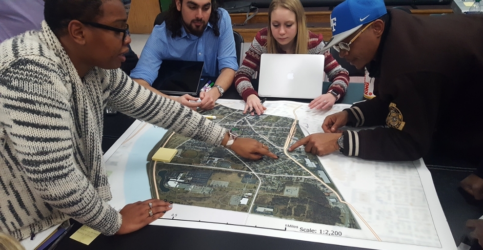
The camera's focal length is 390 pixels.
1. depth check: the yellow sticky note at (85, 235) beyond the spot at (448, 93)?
no
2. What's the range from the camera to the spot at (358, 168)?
about 126.1 centimeters
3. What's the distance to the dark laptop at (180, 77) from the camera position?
about 188.6 centimeters
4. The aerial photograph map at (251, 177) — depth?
about 124.2 centimeters
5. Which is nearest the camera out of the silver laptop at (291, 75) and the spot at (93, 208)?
the spot at (93, 208)
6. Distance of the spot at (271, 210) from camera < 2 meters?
yes
